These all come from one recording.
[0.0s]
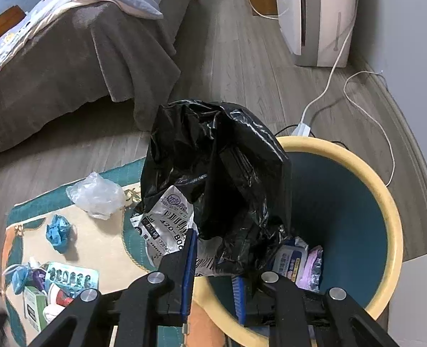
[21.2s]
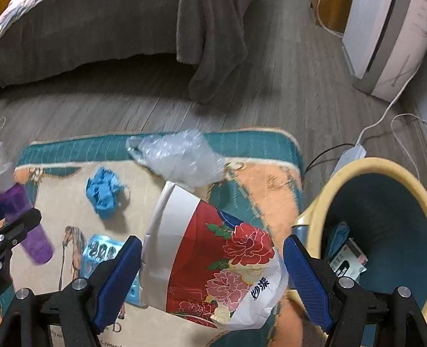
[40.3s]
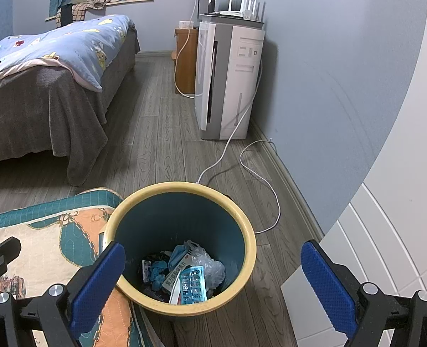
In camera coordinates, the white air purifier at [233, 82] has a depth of 90.7 centimetres.
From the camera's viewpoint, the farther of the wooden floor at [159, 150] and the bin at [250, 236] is the wooden floor.
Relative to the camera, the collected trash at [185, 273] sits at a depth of 44.5 centimetres.
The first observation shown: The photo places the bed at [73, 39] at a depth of 46.1 centimetres.
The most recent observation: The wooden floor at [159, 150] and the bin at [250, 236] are 72.3 centimetres apart.
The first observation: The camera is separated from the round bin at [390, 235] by 19.1 centimetres.
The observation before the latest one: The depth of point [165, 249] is 10.2 centimetres.
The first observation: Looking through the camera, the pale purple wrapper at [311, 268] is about 36.5 centimetres away.
